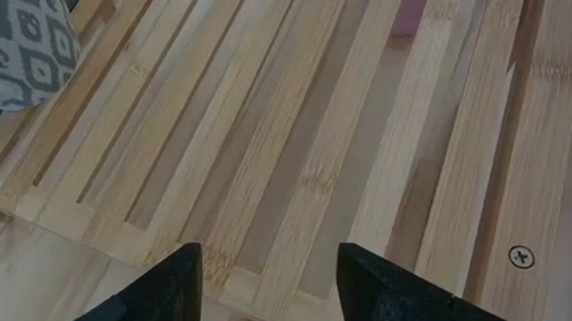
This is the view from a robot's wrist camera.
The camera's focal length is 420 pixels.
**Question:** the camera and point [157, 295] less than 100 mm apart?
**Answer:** yes

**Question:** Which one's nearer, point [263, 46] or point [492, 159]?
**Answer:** point [492, 159]

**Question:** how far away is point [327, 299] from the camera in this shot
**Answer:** ~160 mm

